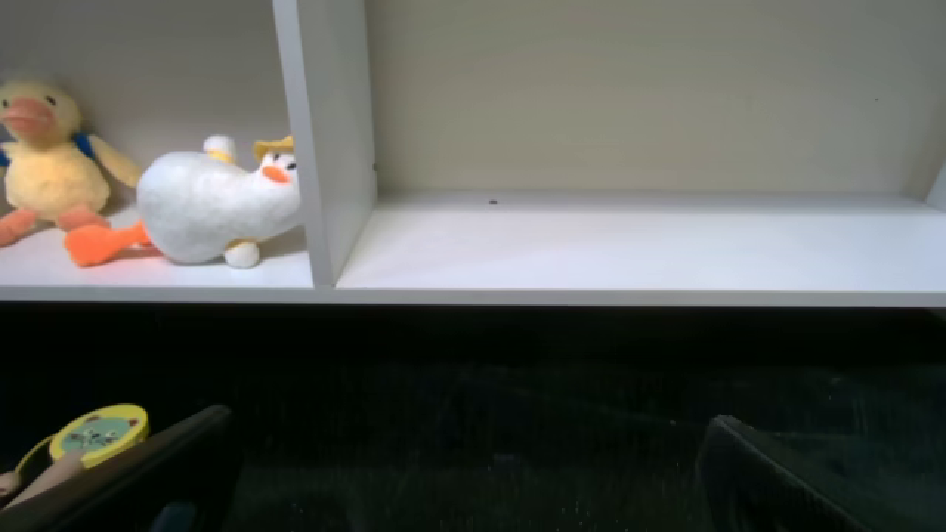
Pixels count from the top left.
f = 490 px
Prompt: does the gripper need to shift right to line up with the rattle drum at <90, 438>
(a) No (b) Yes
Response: (a) No

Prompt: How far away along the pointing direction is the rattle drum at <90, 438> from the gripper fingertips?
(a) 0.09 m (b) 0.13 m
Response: (b) 0.13 m

